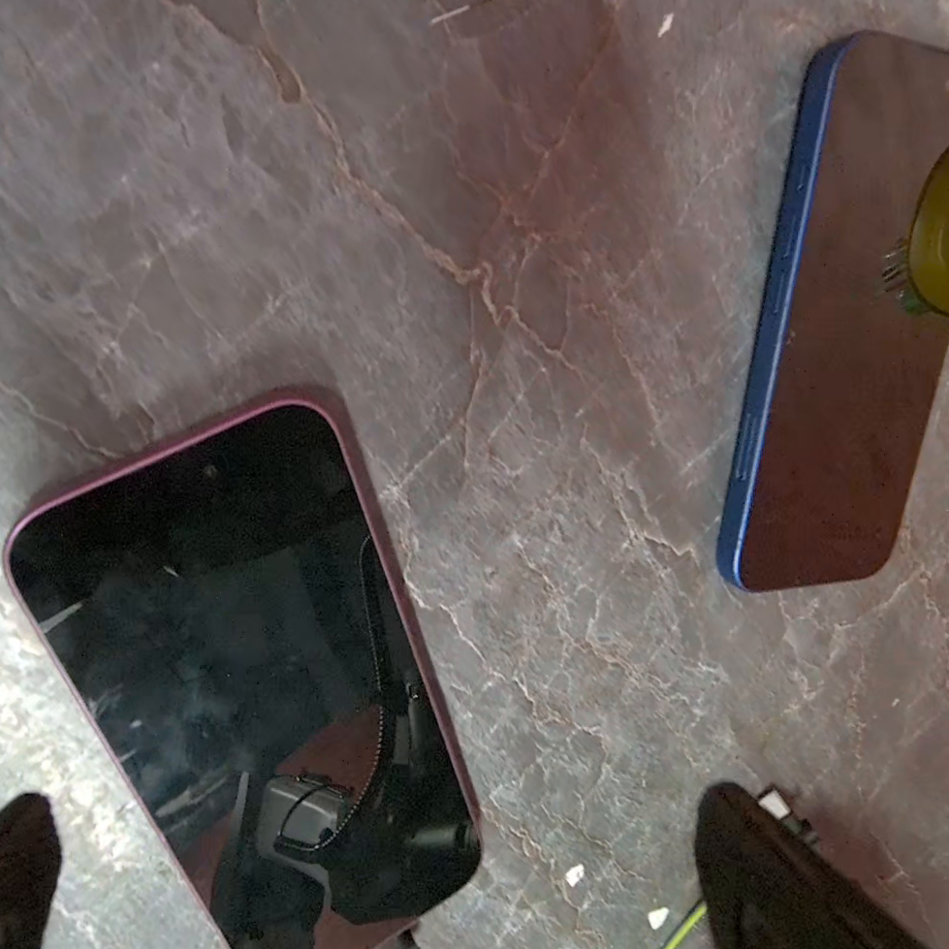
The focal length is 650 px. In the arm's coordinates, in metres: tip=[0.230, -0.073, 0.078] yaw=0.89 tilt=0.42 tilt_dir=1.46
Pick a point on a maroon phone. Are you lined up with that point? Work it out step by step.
Maroon phone: pixel (240, 680)
Going straight down, the gripper lands at: (286, 620)
Offset right in the picture ≈ -0.011 m
Offset up in the picture ≈ -0.013 m
Picture right, in the arm's axes = (cos(yaw), sin(yaw)) = (cos(0.89), sin(0.89)) = (0.629, 0.777)
Picture up, in the arm's axes = (-sin(yaw), cos(yaw)) = (-0.777, 0.629)
Move = offset right × picture right + offset up × picture up = -0.011 × (0.629, 0.777) + (-0.013) × (-0.777, 0.629) = (0.003, -0.017) m
New position = tip + move = (0.230, -0.073) + (0.003, -0.017) = (0.233, -0.090) m
Length of the move = √(0.003² + (-0.017)²) = 0.017 m
Lined up (within 0.02 m)? 0.017 < 0.02, so yes
